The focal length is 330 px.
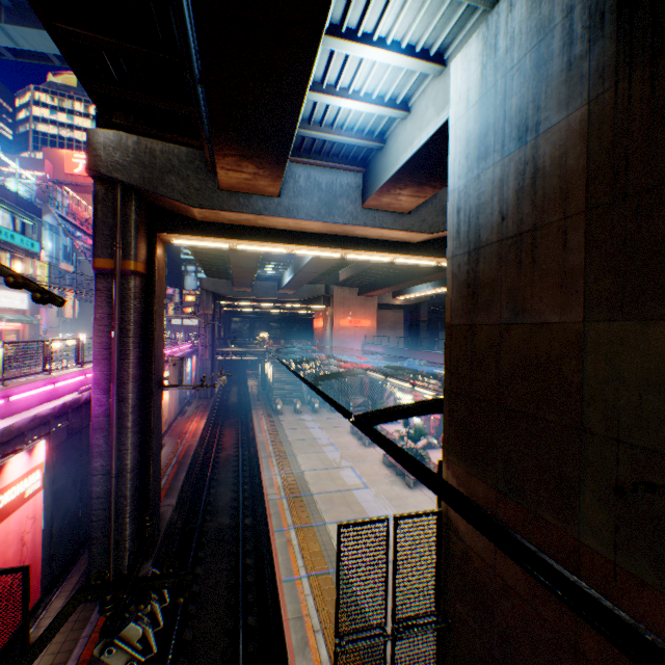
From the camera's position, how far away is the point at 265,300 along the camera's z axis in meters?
45.2

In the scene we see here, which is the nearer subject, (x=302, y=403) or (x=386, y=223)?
(x=386, y=223)

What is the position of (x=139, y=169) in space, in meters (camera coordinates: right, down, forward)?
(-6.50, -5.49, 11.22)

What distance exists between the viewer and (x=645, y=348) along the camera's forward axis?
3.86 meters

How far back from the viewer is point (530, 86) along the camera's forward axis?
550 cm

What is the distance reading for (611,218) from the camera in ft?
13.9

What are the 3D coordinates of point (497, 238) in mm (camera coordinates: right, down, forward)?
(3045, -1739, 6148)

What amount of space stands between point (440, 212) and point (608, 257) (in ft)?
35.8

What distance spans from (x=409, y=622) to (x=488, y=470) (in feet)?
13.2

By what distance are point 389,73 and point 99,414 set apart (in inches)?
540

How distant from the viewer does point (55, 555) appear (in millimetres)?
11141

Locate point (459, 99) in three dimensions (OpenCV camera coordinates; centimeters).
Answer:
(280, -512, 730)

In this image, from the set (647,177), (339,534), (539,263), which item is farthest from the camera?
(339,534)

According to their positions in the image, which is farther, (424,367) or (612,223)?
(424,367)

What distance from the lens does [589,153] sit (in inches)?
178

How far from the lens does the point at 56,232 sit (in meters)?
33.5

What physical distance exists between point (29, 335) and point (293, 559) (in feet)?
94.8

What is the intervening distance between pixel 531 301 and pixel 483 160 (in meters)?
3.11

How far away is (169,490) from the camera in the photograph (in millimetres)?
18062

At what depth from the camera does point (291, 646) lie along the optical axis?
30.5 ft

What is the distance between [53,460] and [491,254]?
14.2 m

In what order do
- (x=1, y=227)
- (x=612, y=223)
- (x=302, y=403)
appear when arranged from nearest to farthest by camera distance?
(x=612, y=223)
(x=1, y=227)
(x=302, y=403)

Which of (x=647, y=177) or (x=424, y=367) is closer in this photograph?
(x=647, y=177)
